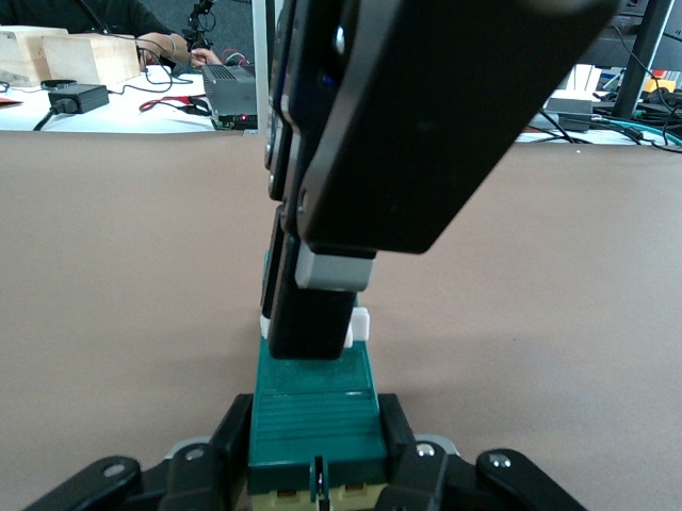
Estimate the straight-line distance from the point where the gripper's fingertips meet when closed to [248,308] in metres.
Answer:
0.09

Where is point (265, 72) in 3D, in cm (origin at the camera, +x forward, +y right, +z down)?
(48.9, -9.3, -22.3)

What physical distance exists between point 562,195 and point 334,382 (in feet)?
1.21

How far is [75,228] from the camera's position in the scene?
29.8 cm

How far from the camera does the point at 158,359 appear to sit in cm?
19.1

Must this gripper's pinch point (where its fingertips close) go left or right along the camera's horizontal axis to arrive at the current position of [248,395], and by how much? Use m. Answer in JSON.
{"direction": "left", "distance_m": 0.027}

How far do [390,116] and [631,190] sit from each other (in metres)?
0.48

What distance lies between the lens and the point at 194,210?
0.34 m

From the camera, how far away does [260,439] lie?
0.406ft

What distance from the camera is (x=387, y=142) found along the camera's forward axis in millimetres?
81

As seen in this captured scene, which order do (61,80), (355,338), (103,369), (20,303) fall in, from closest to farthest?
(355,338) → (103,369) → (20,303) → (61,80)

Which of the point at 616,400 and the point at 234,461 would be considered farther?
the point at 616,400

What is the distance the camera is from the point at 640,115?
2.669 feet

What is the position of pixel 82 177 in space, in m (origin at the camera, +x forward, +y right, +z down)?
(0.388, -0.248, -0.079)

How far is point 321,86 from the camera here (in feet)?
0.33

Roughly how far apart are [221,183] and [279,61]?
0.29m

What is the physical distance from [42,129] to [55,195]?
0.914 ft

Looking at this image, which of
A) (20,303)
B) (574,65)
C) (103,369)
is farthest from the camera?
(20,303)

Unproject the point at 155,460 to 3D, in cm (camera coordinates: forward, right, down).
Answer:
(14.7, -6.8, 7.2)

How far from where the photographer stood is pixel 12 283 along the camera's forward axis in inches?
9.27

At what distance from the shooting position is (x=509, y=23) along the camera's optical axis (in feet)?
0.22

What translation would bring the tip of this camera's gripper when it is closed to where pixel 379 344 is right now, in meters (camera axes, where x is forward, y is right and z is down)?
(0.043, 0.028, -0.020)

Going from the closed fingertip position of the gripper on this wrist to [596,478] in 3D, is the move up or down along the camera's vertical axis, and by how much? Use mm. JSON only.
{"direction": "down", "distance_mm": 18}

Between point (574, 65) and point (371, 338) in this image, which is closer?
point (574, 65)

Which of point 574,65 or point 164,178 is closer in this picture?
point 574,65

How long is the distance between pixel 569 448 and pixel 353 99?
0.524ft
